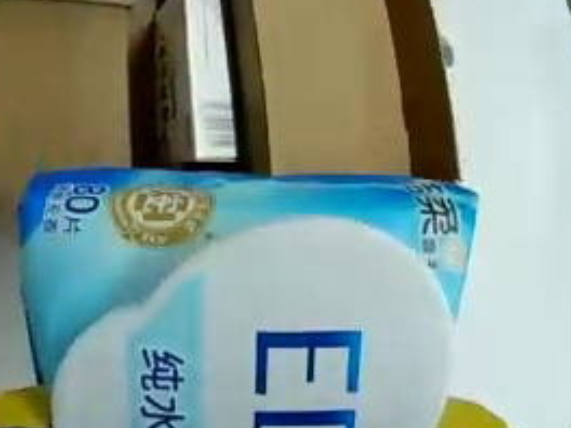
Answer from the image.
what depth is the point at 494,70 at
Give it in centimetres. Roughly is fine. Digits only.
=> 56
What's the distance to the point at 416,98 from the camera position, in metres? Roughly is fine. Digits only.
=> 0.34
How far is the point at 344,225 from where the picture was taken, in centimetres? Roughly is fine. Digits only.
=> 7
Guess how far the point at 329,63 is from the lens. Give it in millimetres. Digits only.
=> 280
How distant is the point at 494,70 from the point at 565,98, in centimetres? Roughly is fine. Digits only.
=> 28
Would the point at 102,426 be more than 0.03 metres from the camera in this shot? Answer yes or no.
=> yes
